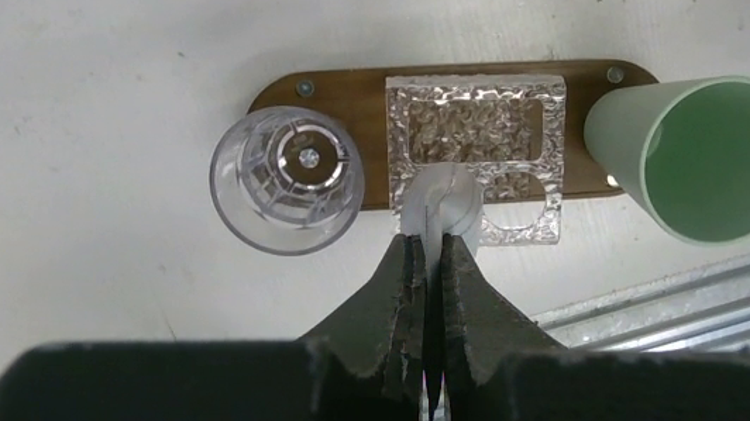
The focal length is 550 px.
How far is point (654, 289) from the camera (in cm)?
46.0
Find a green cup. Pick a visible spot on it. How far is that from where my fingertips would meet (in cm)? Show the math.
Where the fingertips would meet: at (435, 245), depth ≈ 14.9 cm
Green cup: at (705, 152), depth ≈ 34.3 cm
Ahead = object depth - fingertip depth = 34.3 - 14.9 = 19.4 cm
Right of the fingertips ≈ 16.9 cm
Down from the fingertips ≈ -3.4 cm
Total distance = √(ahead² + right² + down²) = √(19.4² + 16.9² + (-3.4)²) = 26.0 cm
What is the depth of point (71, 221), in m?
0.41
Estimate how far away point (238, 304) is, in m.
0.44
